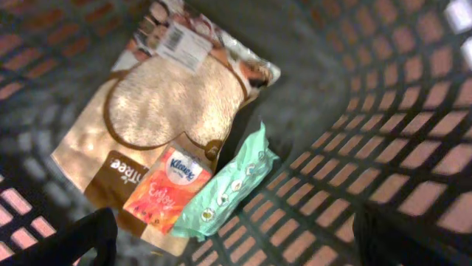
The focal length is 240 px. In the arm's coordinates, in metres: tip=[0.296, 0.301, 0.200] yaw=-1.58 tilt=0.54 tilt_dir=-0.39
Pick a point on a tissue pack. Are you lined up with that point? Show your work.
Tissue pack: at (166, 188)
Where the gripper would land: (204, 174)
Gap right in the image: about -0.034 m
Gap up in the image: about -0.011 m
Image right, in the arm's axes = (cos(yaw), sin(yaw)) = (cos(-1.58), sin(-1.58)) = (-0.009, -1.000)
Image up, in the arm's axes = (-sin(yaw), cos(yaw)) = (1.000, -0.009)
Move = gap right * image right + gap up * image up = -0.034 * (-0.009, -1.000) + (-0.011) * (1.000, -0.009) = (-0.011, 0.034) m
New position = tip + move = (0.296, 0.301) + (-0.011, 0.034) = (0.285, 0.335) m
Length of the move = sqrt((-0.011)^2 + 0.034^2) = 0.036 m
Lined up (within 0.02 m)? 0.036 >= 0.02, so no
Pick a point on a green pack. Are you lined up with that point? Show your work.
Green pack: at (232, 185)
Where the gripper would land: (204, 174)
Gap right in the image: about 0.026 m
Gap up in the image: about -0.010 m
Image right, in the arm's axes = (cos(yaw), sin(yaw)) = (cos(-1.58), sin(-1.58)) = (-0.009, -1.000)
Image up, in the arm's axes = (-sin(yaw), cos(yaw)) = (1.000, -0.009)
Move = gap right * image right + gap up * image up = 0.026 * (-0.009, -1.000) + (-0.010) * (1.000, -0.009) = (-0.010, -0.026) m
New position = tip + move = (0.296, 0.301) + (-0.010, -0.026) = (0.286, 0.275) m
Length of the move = sqrt((-0.010)^2 + (-0.026)^2) = 0.028 m
Lined up (within 0.02 m)? 0.028 >= 0.02, so no
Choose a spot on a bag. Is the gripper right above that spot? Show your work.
Bag: at (170, 111)
Where the gripper would land: (204, 174)
Gap right in the image: about -0.034 m
Gap up in the image: about 0.063 m
Image right, in the arm's axes = (cos(yaw), sin(yaw)) = (cos(-1.58), sin(-1.58)) = (-0.009, -1.000)
Image up, in the arm's axes = (-sin(yaw), cos(yaw)) = (1.000, -0.009)
Move = gap right * image right + gap up * image up = -0.034 * (-0.009, -1.000) + 0.063 * (1.000, -0.009) = (0.063, 0.033) m
New position = tip + move = (0.296, 0.301) + (0.063, 0.033) = (0.359, 0.334) m
Length of the move = sqrt(0.063^2 + 0.033^2) = 0.071 m
Lined up (within 0.02 m)? 0.071 >= 0.02, so no
